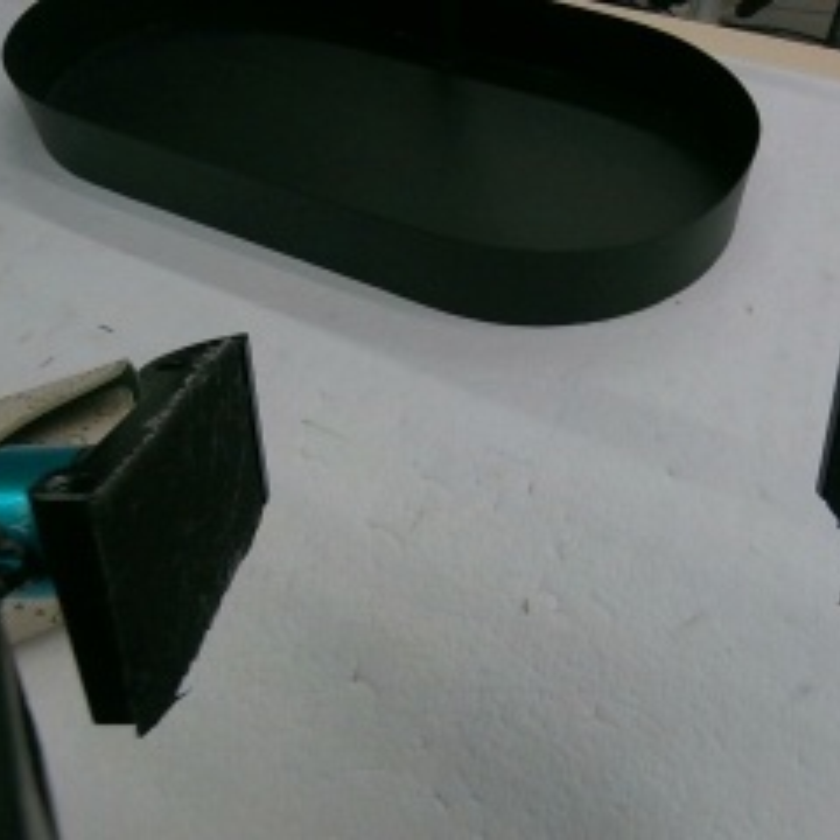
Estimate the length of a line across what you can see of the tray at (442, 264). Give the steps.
Real size ≈ 25.0 cm
Opposite edges: (61, 162), (750, 162)
Apparent size = 750 − 61 = 689 px
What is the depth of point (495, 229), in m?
0.268
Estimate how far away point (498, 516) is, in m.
0.194
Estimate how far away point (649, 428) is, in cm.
21.2
